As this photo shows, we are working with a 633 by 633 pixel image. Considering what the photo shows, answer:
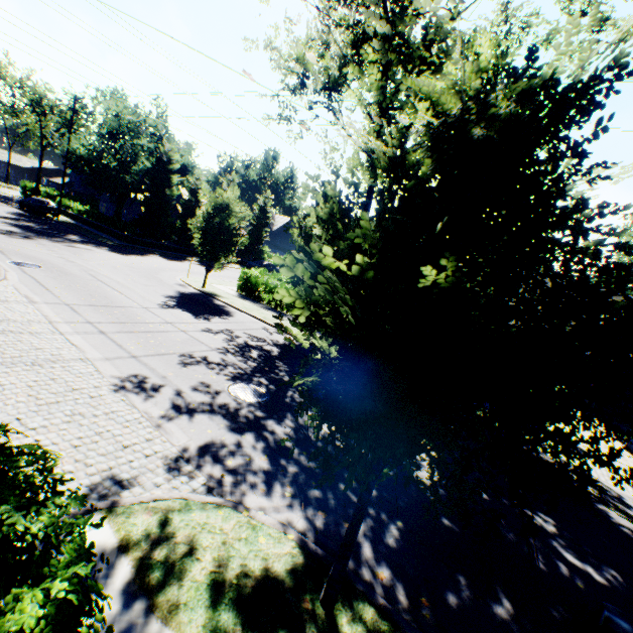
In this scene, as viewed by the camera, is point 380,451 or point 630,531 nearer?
point 380,451

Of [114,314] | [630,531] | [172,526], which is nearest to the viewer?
[172,526]

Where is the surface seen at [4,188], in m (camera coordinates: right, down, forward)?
(-51.92, -21.19, 53.25)

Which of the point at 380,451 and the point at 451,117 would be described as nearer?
the point at 451,117

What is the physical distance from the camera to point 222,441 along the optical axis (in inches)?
251

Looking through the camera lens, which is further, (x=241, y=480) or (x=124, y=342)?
(x=124, y=342)

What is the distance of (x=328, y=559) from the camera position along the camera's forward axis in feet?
14.6

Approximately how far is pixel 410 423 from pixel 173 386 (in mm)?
6904

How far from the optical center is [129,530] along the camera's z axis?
4.03 m

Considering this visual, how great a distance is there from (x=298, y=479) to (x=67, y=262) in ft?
58.2

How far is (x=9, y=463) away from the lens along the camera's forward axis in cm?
244

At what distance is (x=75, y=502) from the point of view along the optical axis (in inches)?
92.1

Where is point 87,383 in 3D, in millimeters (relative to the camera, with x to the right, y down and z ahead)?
(-4924, 1441, 6893)

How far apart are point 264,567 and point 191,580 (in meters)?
0.89

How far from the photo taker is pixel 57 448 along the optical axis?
196 inches

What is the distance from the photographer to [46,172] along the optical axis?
247 feet

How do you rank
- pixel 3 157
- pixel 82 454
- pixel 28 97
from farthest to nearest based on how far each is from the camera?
1. pixel 3 157
2. pixel 28 97
3. pixel 82 454

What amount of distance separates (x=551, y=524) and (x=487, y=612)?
3627mm

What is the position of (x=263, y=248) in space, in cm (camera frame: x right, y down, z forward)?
(-774, -991, 4698)

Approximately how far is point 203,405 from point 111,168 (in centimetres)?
3933

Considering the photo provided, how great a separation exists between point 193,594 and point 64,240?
26946 mm

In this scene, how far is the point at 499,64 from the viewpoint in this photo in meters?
2.93

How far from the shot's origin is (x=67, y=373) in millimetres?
7014
